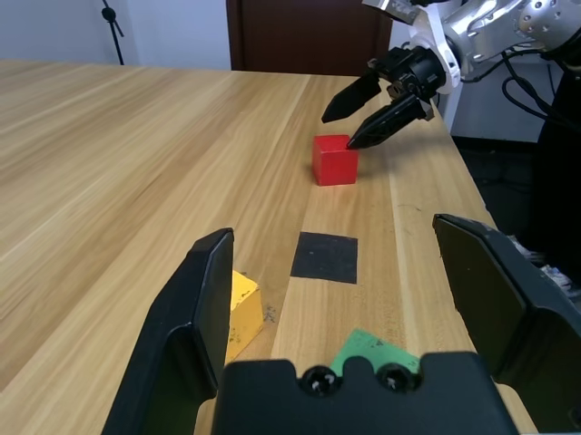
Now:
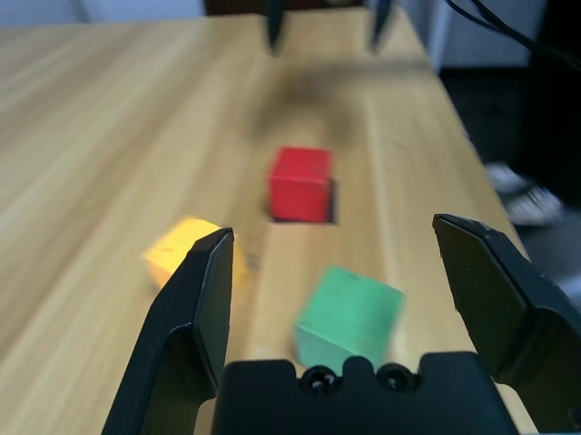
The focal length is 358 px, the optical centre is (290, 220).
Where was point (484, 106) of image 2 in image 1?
[492, 177]
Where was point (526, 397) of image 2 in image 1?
on the gripper
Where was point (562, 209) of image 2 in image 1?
[569, 287]
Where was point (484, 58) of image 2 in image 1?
[493, 132]
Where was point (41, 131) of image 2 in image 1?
[72, 160]
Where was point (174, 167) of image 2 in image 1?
[198, 208]
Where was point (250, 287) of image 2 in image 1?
[265, 339]
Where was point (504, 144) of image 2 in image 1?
[511, 216]
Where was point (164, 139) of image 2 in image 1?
[190, 179]
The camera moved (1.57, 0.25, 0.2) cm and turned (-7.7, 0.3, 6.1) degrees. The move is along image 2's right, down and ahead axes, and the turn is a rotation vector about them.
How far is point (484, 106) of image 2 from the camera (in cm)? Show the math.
Same point in image 1: (492, 177)
Lens distortion: small
With the camera's turn undone = (492, 177) rotated by (7.7, -0.3, -6.1) degrees = (487, 105)
Disparity in x = 487 - 484 = 3 px, too small to triangulate
Estimated depth ≈ 188.6 cm
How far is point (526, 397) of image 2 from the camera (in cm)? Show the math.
Same point in image 1: it moves with the camera, so can't triangulate
Estimated depth ≈ 8.0 cm
